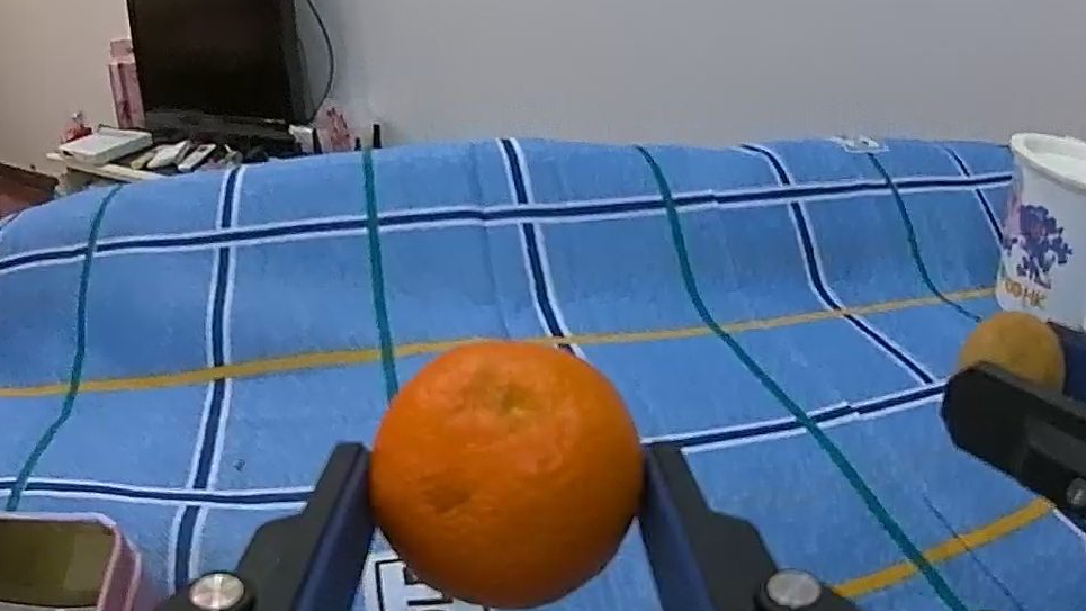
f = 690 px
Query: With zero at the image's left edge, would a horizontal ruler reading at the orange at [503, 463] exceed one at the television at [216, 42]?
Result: Yes.
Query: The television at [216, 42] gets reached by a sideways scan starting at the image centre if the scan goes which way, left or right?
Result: Left.
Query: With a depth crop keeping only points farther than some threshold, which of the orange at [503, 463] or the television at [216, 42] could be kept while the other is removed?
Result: The television.
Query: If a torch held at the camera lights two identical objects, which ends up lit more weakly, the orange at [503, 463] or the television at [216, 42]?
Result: The television.
